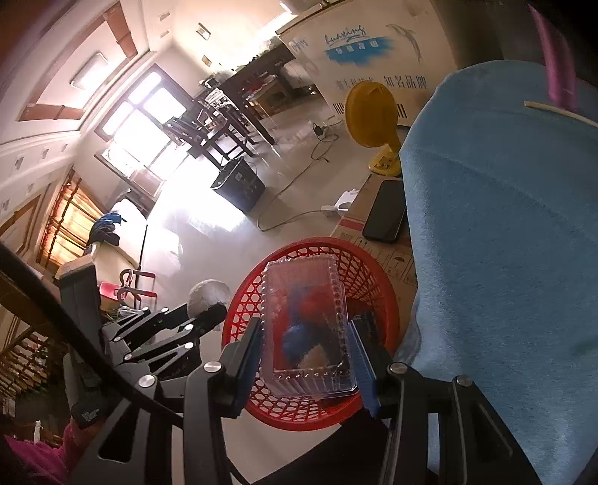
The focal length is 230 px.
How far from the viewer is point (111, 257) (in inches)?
87.77

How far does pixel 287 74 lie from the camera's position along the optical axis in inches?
86.92

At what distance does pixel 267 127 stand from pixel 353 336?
291.0 cm

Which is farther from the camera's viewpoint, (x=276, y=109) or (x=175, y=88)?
(x=175, y=88)

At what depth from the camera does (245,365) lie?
81 millimetres

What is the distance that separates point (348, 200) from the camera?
78.5 cm

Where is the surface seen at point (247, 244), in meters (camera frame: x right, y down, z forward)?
(-0.337, -0.108, 1.387)

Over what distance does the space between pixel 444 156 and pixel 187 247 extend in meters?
2.111

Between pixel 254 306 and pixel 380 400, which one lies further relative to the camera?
pixel 254 306

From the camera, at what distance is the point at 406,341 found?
194 mm

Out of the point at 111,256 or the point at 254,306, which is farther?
the point at 111,256

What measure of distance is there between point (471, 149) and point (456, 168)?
0.125 feet

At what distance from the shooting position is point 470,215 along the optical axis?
145 millimetres

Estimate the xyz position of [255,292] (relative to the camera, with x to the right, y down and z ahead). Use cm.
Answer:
(-6.8, 4.5, 33.2)

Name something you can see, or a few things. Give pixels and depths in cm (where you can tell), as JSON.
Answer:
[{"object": "basket", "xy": [378, 283], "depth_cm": 22.2}, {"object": "clear ribbed plastic clamshell tray", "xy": [305, 324]}]

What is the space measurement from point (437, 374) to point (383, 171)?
104.7cm

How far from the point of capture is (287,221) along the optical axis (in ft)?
4.144

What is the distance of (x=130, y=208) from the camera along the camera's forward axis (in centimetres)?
329.2
